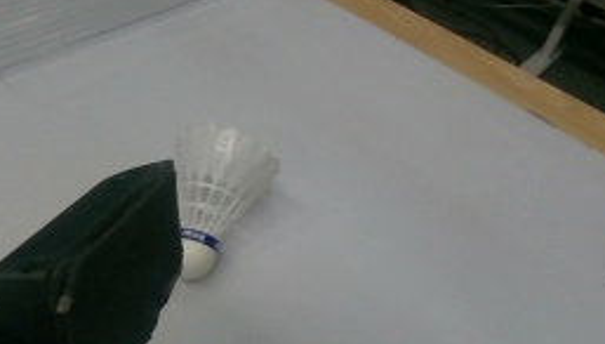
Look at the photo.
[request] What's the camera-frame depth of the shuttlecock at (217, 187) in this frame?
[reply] 28.4 cm
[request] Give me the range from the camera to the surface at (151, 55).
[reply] 41.9 cm
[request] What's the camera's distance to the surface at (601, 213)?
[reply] 35.8 cm
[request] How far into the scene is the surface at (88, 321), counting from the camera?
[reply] 6.5 cm
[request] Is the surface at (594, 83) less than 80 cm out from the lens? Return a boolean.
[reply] False
